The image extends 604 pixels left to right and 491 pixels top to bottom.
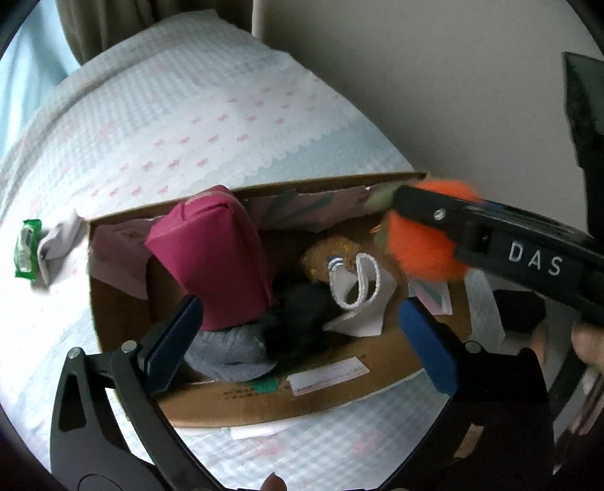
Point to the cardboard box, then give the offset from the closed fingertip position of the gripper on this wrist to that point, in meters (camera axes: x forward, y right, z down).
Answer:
[264, 408], offset (0.005, -0.028, 0.092)

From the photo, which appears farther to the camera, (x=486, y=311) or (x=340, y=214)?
(x=486, y=311)

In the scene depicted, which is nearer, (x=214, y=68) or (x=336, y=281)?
(x=336, y=281)

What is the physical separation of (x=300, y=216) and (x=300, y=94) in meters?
0.200

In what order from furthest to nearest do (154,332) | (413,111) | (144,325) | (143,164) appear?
(413,111) > (143,164) > (144,325) > (154,332)

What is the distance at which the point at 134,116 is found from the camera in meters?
0.230

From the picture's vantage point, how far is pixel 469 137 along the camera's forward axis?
11.23 inches

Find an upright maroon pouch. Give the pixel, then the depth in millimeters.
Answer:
[214, 256], 128 millimeters

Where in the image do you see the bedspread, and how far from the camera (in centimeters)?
(169, 125), 23.6 centimeters

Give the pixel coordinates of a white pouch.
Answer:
(359, 298)

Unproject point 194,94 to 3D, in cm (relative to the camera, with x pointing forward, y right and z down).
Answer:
(25.4, -14.9, -19.7)

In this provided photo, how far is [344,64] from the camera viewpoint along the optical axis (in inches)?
15.07

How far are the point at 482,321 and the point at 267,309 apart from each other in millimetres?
311

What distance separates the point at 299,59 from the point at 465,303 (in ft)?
1.965

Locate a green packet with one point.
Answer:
(26, 249)

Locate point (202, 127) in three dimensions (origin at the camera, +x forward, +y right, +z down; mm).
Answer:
(243, -121, -133)

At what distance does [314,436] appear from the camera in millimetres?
177

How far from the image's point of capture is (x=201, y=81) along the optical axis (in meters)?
0.262

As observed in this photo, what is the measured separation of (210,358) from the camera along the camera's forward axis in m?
0.152

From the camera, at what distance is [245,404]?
0.462ft

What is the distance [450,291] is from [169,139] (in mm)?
341

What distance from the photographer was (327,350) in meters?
0.204

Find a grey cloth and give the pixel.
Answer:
(226, 355)
